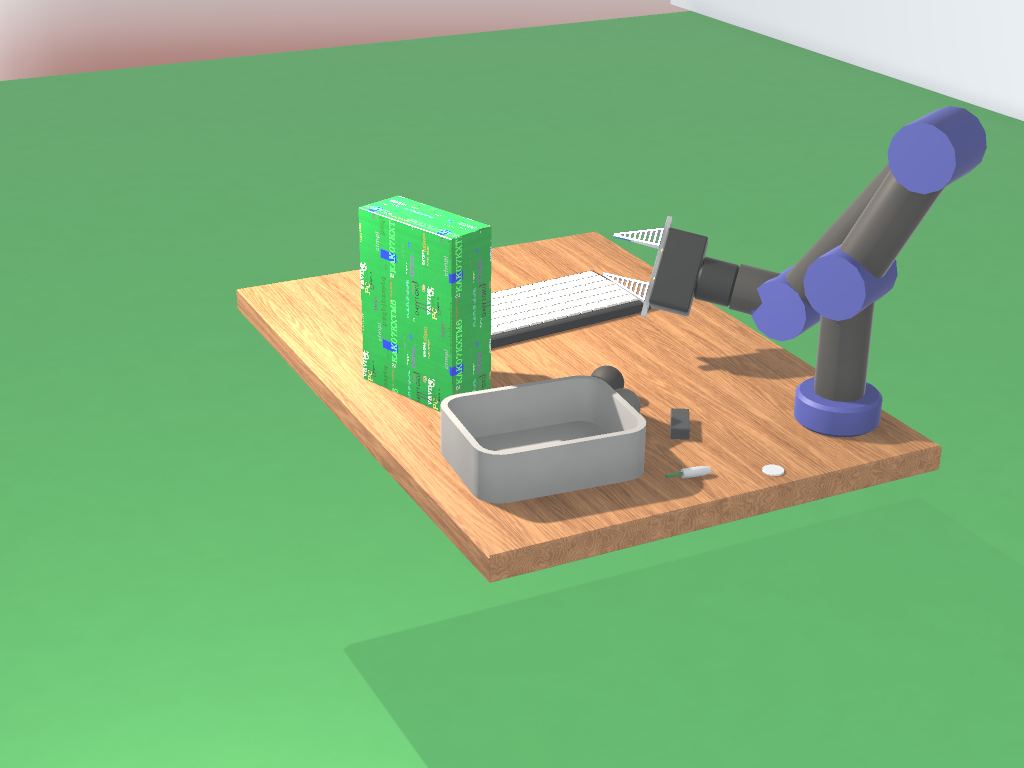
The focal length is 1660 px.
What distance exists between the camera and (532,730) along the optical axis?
96.66 inches

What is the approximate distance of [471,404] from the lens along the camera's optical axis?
177.0cm

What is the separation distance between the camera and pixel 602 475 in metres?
1.694

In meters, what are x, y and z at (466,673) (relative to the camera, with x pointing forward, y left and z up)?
(2.586, 0.071, -0.450)

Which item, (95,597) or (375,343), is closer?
(375,343)

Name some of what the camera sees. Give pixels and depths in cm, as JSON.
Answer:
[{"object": "bin", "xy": [541, 425], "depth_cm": 181.4}, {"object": "box", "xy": [425, 300], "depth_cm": 181.2}]

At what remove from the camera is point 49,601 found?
2763 millimetres

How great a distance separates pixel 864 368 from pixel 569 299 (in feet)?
1.484

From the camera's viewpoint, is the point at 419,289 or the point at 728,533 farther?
the point at 728,533

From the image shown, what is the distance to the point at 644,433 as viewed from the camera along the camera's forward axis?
170.4 cm

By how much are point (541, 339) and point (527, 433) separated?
267 mm

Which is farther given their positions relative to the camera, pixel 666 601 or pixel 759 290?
pixel 666 601

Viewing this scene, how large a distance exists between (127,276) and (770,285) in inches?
100.87

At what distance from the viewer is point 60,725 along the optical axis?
8.055ft

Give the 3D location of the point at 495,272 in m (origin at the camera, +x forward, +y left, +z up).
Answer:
(2.251, 0.022, 0.151)

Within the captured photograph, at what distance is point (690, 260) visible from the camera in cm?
192.1

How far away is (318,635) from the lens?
2679 millimetres

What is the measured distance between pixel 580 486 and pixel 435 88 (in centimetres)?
428.6
